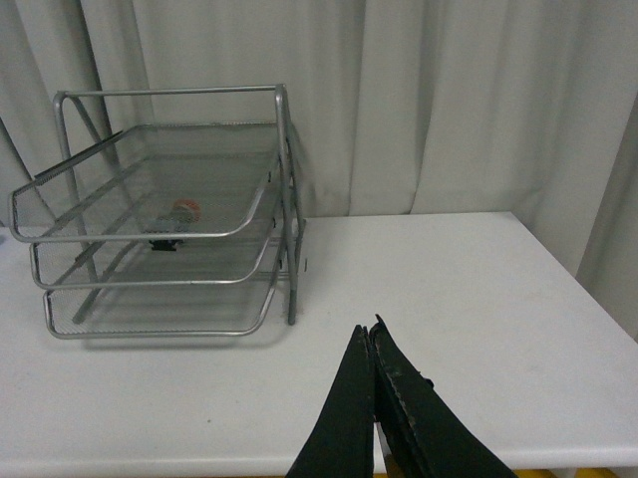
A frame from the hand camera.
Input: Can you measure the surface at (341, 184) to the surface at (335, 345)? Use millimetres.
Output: 318 millimetres
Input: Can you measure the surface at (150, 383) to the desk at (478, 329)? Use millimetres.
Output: 381 millimetres
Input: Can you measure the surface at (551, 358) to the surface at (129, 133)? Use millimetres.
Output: 657 millimetres
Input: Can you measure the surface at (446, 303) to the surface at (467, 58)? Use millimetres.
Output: 356 millimetres
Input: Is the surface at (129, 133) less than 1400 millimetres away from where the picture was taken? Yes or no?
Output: yes
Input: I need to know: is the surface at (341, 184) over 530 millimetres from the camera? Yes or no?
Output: yes
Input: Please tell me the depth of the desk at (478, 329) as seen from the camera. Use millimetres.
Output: 479 millimetres
